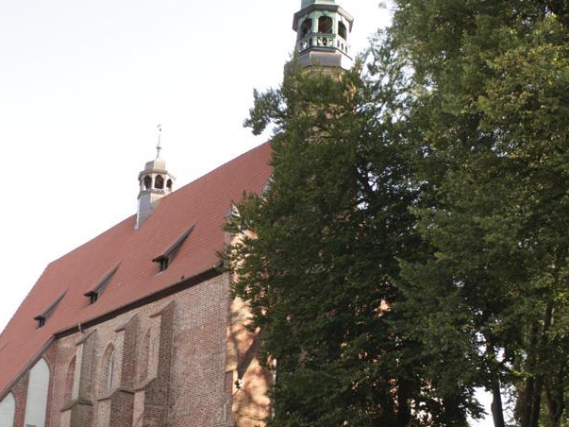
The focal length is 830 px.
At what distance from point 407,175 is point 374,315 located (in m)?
2.99

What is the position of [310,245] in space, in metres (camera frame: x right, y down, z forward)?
(0.55, 0.67, 17.71)

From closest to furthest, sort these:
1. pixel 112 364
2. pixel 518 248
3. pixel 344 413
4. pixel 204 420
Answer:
pixel 518 248, pixel 344 413, pixel 204 420, pixel 112 364

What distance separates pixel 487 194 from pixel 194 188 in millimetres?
18513

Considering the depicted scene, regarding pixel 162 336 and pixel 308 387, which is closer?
pixel 308 387

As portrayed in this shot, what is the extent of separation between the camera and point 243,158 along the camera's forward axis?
95.6 ft

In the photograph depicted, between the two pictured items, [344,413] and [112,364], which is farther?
[112,364]

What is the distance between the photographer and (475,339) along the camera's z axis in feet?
46.7

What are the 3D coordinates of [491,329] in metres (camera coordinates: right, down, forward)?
(3.34, 1.88, 13.72)

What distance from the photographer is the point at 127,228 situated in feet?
112

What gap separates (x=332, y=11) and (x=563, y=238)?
18.7 meters

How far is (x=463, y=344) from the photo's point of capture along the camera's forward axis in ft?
44.4

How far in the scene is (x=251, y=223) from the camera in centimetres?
1886

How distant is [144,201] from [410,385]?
19.9 meters

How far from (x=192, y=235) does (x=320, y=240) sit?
10.5 metres

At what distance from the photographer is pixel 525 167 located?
46.3ft

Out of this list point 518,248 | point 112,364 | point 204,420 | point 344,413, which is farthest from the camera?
point 112,364

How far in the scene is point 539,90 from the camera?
1349 cm

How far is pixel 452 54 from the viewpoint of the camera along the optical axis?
16625 millimetres

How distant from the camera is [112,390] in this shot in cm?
2422

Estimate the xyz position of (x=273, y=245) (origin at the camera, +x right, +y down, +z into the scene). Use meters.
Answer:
(-0.25, 0.68, 17.82)

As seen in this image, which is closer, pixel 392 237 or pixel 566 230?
pixel 566 230

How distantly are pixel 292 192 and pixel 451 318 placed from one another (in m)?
5.21
